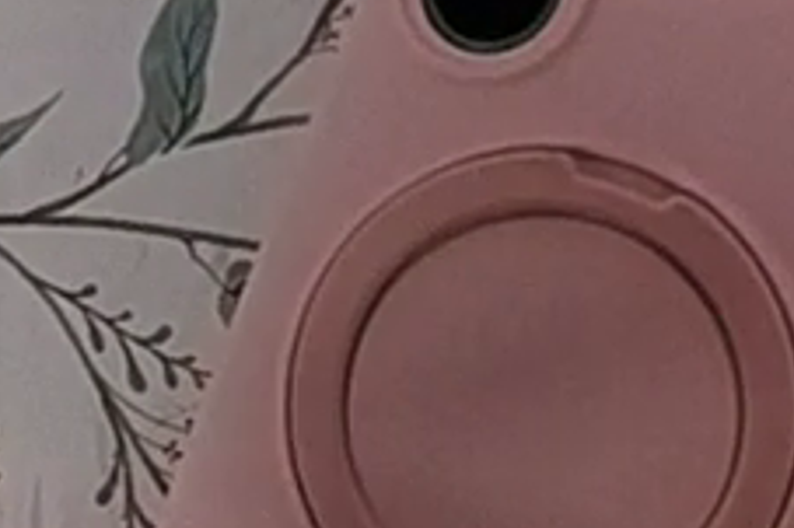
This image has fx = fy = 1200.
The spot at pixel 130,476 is 0mm above the table.
